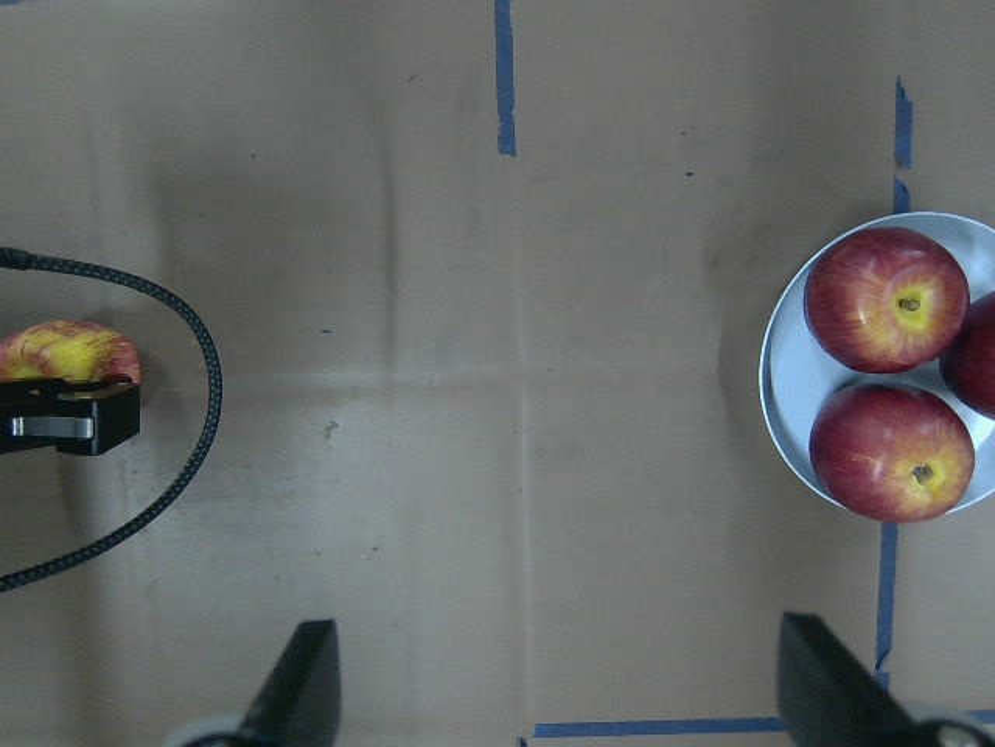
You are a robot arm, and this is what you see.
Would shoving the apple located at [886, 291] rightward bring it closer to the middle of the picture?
No.
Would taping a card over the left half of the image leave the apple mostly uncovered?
Yes.
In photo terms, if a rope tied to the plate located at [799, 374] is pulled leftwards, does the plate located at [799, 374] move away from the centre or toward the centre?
Toward the centre.
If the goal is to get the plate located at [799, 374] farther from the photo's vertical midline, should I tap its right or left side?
Left.
